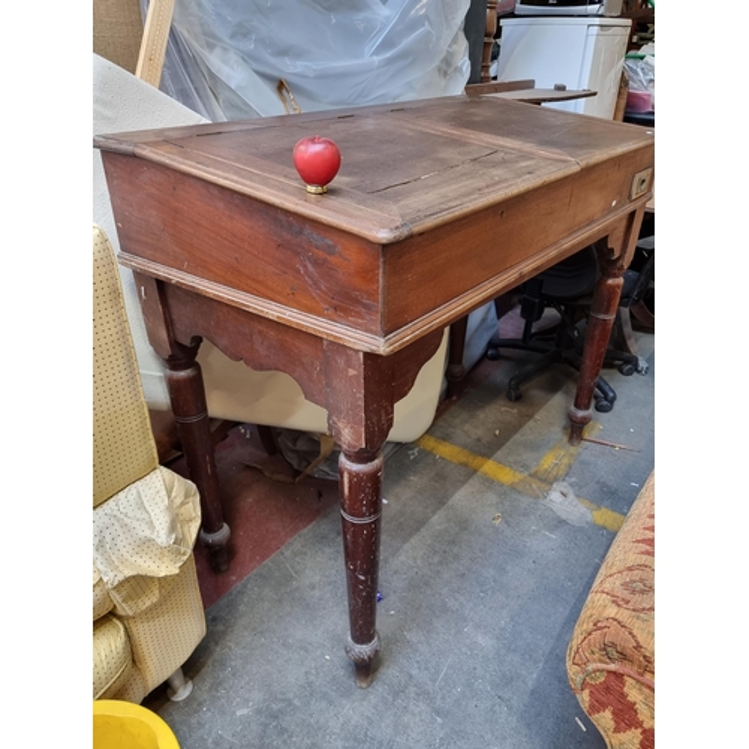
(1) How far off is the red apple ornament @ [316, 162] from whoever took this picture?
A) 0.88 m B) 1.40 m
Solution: B)
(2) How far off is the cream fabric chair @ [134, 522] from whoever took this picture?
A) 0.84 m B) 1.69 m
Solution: B)
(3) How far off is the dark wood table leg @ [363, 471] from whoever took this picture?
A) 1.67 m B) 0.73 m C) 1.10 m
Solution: A)
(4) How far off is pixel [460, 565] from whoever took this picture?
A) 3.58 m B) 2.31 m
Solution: B)
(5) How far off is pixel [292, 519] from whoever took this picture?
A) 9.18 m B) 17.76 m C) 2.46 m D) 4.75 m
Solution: C)
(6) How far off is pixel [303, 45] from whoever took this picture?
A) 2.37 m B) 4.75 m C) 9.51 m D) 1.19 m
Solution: A)
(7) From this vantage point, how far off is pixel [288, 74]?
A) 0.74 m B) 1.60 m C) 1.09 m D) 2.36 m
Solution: D)
